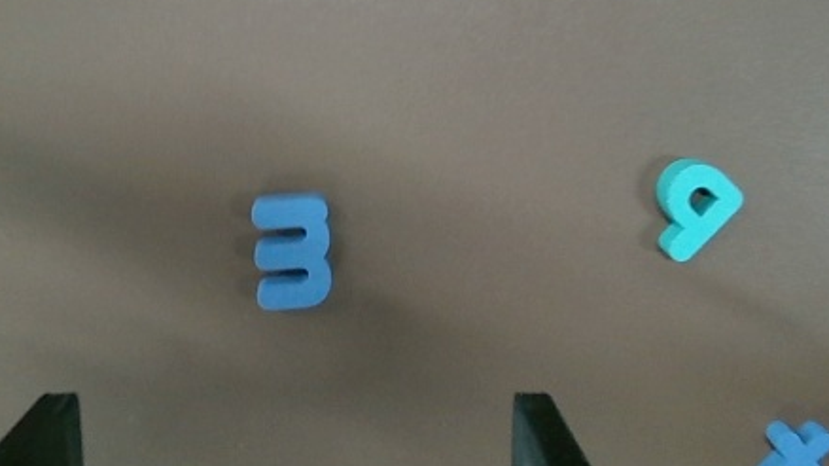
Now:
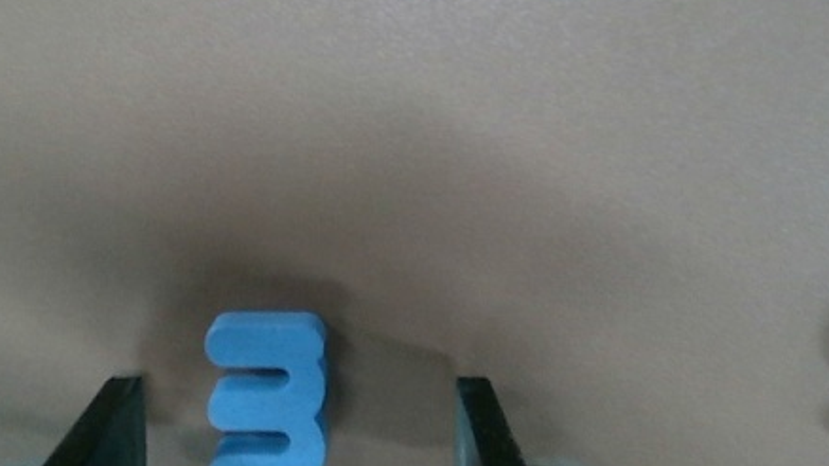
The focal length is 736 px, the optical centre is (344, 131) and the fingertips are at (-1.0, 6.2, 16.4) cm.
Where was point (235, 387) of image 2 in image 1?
[271, 243]
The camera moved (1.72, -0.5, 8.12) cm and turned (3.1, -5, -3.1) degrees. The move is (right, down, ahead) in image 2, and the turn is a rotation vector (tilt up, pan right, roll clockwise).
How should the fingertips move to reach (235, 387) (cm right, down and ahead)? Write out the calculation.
In image 1: (271, 243)
Lens distortion: small
Corrected for the turn = (271, 243) rotated by (-3.1, 5, 3.1) degrees = (328, 281)
Shift in y = 281 − 387 = -106 px
Pixels from centre = 281 − 131 = 150 px
Depth = (focal length × move down − pixels from centre × move ahead) ÷ shift = (736 × (-0.5) − 150 × 8.12) ÷ (-106) = (-368 − 1218) ÷ (-106) = -1586 ÷ (-106) = 15.0 cm
Right of the camera = (x − centre x) × depth ÷ focal length = (235 − 344) × 15.0 ÷ 736 = -2.2 cm
Down from the camera = (y − centre y) × depth ÷ focal length = (387 − 131) × 15.0 ÷ 736 = 5.2 cm
From the fingertips = (right, down, depth) − fingertips = (-2.2, 5.2, 15.0) − (-1.0, 6.2, 16.4) = (-1.2, -1.0, -1.4) cm
Between the fingers? maybe
